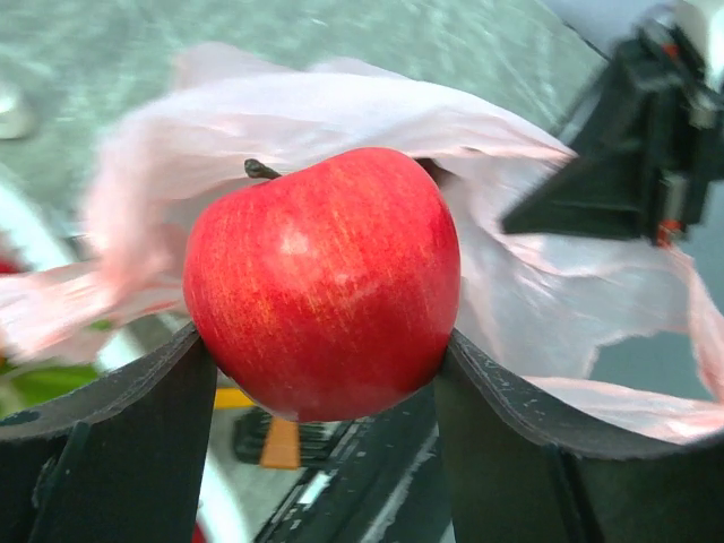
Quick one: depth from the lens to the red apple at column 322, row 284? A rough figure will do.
about 4 inches

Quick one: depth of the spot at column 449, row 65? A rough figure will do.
about 22 inches

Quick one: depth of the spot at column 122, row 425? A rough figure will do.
about 3 inches

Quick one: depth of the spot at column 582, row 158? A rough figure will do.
about 10 inches

